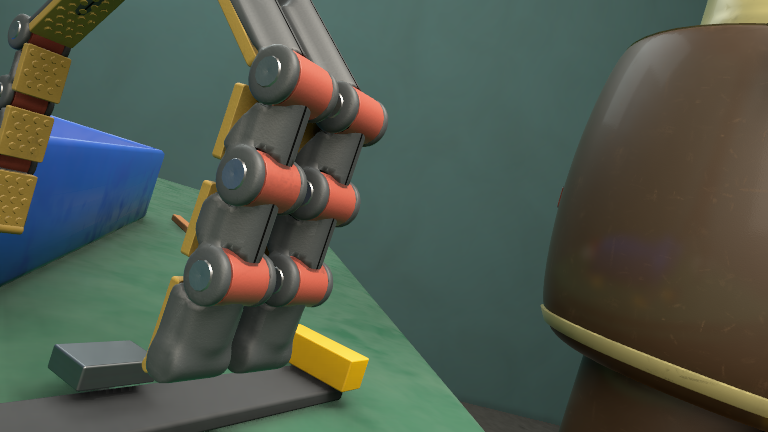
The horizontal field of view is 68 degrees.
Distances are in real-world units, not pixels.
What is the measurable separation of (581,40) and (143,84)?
81.57 inches

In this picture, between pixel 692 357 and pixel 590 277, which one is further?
pixel 590 277

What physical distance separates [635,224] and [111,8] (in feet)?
1.552

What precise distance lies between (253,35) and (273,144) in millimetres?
28

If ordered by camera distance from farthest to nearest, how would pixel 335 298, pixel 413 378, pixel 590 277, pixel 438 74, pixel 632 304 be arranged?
1. pixel 438 74
2. pixel 335 298
3. pixel 590 277
4. pixel 632 304
5. pixel 413 378

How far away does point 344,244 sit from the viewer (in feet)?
8.789

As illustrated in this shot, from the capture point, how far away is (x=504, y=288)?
2.876 metres

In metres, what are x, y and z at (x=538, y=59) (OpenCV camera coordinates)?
(0.758, -0.768, 2.802)

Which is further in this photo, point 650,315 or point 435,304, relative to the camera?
point 435,304

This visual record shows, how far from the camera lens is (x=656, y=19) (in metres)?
2.919

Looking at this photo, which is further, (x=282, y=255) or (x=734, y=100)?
(x=734, y=100)

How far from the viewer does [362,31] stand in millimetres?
2606

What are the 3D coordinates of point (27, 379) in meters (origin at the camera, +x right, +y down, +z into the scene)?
(-0.146, 0.067, 0.234)

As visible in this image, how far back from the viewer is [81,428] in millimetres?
196

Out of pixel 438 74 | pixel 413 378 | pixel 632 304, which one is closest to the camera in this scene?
pixel 413 378

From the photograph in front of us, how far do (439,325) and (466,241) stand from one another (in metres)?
0.436

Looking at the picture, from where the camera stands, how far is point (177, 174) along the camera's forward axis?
2.491m

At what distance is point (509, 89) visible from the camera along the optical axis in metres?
2.784

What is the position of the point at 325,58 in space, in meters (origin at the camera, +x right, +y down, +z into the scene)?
(-0.017, -0.047, 0.169)

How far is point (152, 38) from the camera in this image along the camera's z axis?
7.939ft

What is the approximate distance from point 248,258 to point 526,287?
2.882 meters

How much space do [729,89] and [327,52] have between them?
47.2 cm

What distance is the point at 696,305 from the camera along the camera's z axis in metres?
0.496
